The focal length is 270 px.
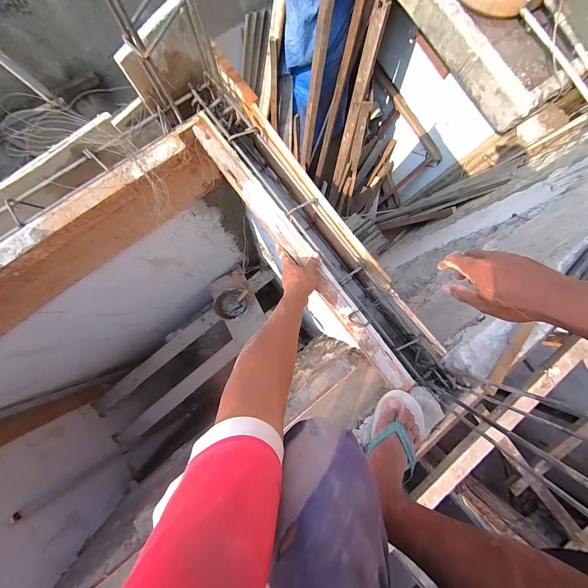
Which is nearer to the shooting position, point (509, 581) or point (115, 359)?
point (509, 581)

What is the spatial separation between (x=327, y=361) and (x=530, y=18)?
2.41 meters

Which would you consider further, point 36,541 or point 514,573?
point 36,541

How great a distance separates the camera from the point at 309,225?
756 millimetres

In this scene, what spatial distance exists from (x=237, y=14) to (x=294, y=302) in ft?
8.59

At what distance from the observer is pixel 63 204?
58.3 cm

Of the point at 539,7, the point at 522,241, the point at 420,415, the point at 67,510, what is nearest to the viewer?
the point at 420,415

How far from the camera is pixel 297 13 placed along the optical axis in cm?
187.7

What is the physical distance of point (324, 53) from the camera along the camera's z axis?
206.6 centimetres

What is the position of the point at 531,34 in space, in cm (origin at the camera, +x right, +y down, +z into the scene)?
(147.8, -161.1, 165.5)

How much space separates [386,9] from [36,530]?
147.47 inches

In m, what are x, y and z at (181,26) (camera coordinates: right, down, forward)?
(-0.232, -0.553, 0.551)

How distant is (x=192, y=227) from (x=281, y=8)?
6.678ft

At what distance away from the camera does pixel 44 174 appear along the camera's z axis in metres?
0.61

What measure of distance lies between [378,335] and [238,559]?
50.7 centimetres

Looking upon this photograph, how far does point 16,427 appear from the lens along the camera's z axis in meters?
1.45

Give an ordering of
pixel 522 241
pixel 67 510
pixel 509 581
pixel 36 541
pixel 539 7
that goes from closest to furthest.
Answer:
pixel 509 581 → pixel 522 241 → pixel 36 541 → pixel 67 510 → pixel 539 7

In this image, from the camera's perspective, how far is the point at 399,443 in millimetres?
548

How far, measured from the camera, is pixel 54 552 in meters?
1.29

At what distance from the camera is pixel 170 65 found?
602 mm

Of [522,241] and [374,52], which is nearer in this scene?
[522,241]

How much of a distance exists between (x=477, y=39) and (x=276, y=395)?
239.2 cm

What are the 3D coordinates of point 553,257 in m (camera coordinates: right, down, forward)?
(0.656, -0.092, 0.674)
